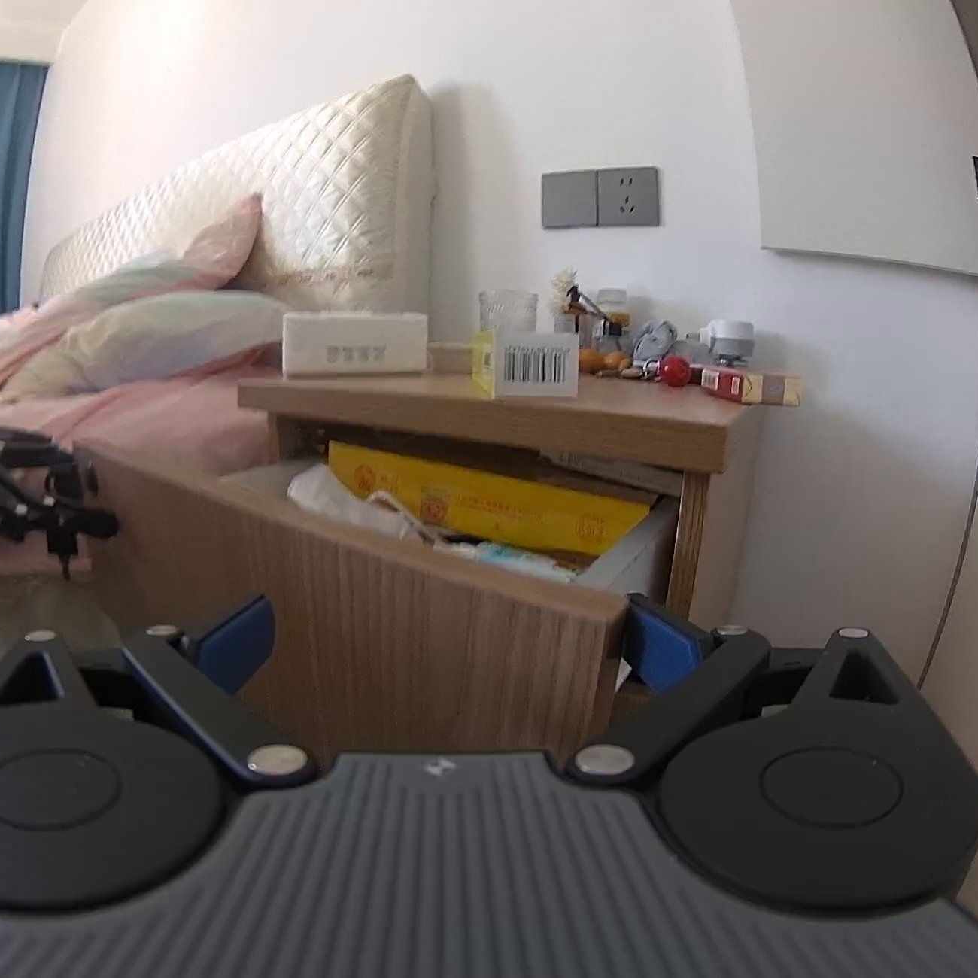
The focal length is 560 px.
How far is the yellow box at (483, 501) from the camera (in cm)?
42.0
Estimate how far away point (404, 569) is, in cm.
13.8
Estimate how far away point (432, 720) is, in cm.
14.4
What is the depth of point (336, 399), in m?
0.398
